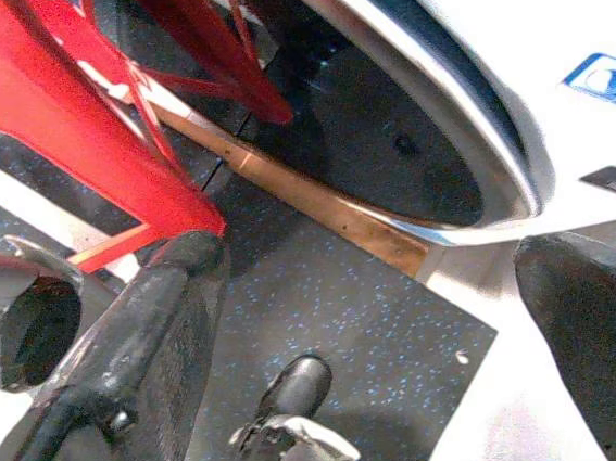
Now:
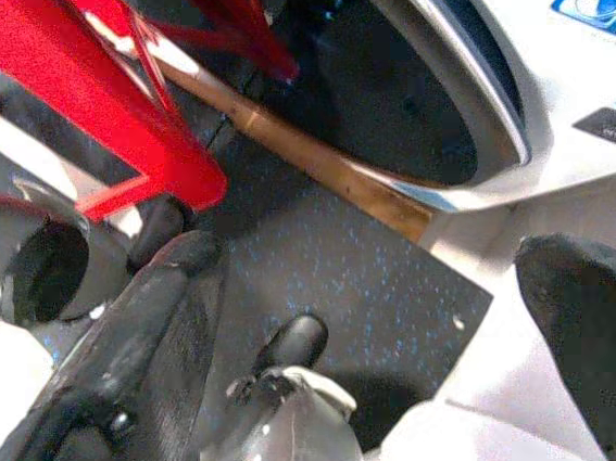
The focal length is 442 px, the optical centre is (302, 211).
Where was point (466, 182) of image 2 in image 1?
[472, 224]
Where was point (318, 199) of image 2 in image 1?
[316, 237]
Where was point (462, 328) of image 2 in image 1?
[466, 363]
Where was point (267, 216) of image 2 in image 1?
[266, 257]
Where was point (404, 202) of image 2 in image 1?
[401, 237]
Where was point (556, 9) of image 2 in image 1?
[568, 84]
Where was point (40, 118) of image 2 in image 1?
[33, 166]
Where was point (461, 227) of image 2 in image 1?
[456, 257]
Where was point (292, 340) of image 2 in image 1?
[296, 382]
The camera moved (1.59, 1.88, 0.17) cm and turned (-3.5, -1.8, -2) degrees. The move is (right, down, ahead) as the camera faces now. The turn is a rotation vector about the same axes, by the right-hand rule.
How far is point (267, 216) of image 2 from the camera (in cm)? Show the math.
In image 1: (266, 257)
Lens distortion: small
Without the rotation = (266, 257) rotated by (3.5, 1.8, 2) degrees = (279, 229)
Parallax in y = 229 − 216 = 13 px
Pixels from centre = 229 − 211 = 18 px
Depth = (focal length × move down − pixels from centre × move ahead) ÷ parallax = (442 × 1.88 − 18 × 0.17) ÷ 13 = (830.96 − 3.06) ÷ 13 = 827.9 ÷ 13 = 63.7 cm
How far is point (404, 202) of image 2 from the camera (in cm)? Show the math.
In image 1: (401, 237)
Lens distortion: small
Without the rotation = (401, 237) rotated by (3.5, 1.8, 2) degrees = (415, 214)
Parallax in y = 214 − 202 = 12 px
Pixels from centre = 214 − 211 = 3 px
Depth = (focal length × move down − pixels from centre × move ahead) ÷ parallax = (442 × 1.88 − 3 × 0.17) ÷ 12 = (830.96 − 0.51) ÷ 12 = 830.45 ÷ 12 = 69.2 cm
